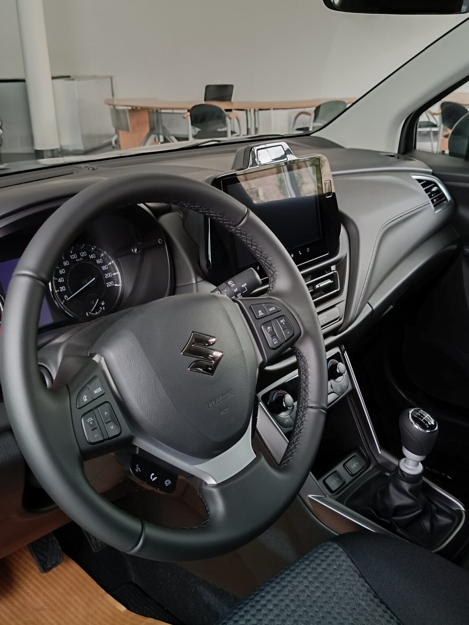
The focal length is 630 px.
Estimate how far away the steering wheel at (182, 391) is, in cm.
62.1
